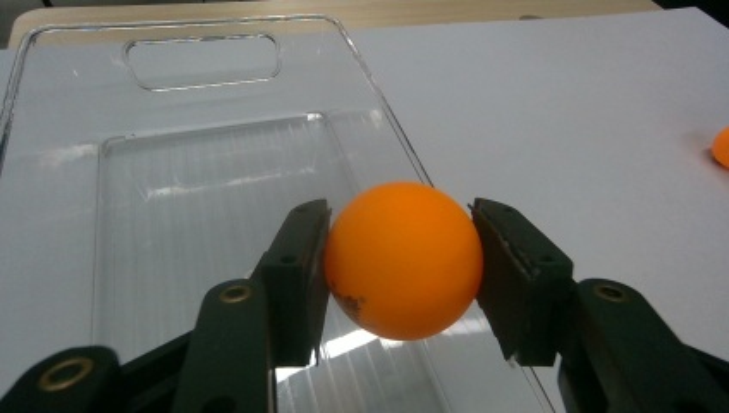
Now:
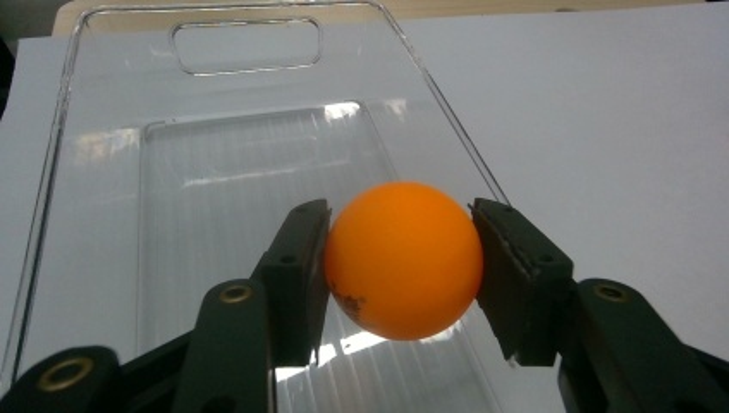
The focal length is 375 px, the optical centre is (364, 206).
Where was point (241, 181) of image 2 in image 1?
[202, 195]
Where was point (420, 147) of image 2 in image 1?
[382, 156]
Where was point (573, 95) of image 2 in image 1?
[532, 102]
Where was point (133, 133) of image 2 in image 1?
[91, 148]
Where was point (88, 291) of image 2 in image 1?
[42, 311]
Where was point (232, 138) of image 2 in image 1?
[194, 151]
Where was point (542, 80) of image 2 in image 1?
[503, 87]
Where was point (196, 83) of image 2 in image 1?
[158, 96]
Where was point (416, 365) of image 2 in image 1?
[373, 373]
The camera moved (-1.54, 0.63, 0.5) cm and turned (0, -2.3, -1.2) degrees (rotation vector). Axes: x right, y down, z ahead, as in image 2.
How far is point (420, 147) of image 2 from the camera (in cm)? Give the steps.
In image 1: (382, 156)
Lens distortion: small
Without the rotation = (382, 156) rotated by (0, 2.3, 1.2) degrees = (398, 156)
Disparity in x = 398 - 420 = -22 px
Pixels from centre = 398 - 364 = 34 px
Depth = (focal length · move right - pixels from centre · move ahead) / disparity = (375 · (-1.54) - 34 · 0.5) / (-22) = (-577.5 - 17) / (-22) = -594.5 / (-22) = 27.0 cm
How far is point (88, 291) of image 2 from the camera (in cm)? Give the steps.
In image 1: (42, 311)
Lens distortion: small
Without the rotation = (42, 311) rotated by (0, 2.3, 1.2) degrees = (65, 301)
Disparity in x = 65 - 88 = -23 px
Pixels from centre = 65 - 364 = -299 px
Depth = (focal length · move right - pixels from centre · move ahead) / disparity = (375 · (-1.54) - (-299) · 0.5) / (-23) = (-577.5 - (-149.5)) / (-23) = -428 / (-23) = 18.6 cm
